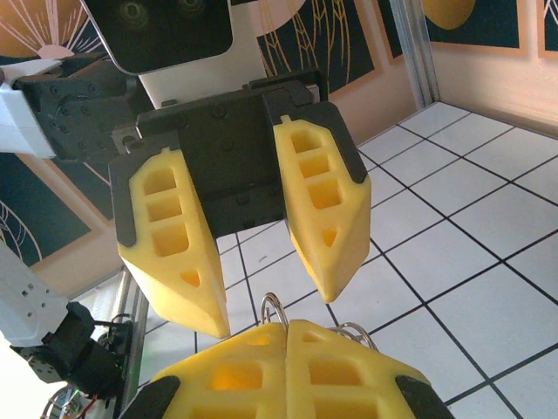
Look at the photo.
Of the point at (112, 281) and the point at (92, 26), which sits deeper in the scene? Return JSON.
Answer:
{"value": "point at (112, 281)"}
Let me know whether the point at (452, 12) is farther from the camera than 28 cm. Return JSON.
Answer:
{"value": true}
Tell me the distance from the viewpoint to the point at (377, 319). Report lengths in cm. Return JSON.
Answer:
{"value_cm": 40.6}
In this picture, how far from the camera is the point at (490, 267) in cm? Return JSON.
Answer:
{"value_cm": 39.0}
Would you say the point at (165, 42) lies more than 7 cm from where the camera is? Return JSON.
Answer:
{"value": true}
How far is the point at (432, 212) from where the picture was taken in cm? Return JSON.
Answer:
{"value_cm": 49.4}
